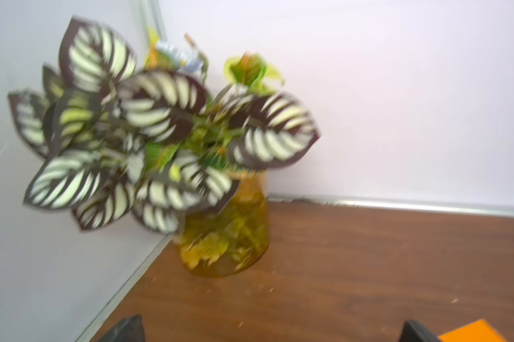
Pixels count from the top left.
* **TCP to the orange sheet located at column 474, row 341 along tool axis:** 104 mm
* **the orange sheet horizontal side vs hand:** right
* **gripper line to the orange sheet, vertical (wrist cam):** 172 mm down
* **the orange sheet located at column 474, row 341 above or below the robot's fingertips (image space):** below
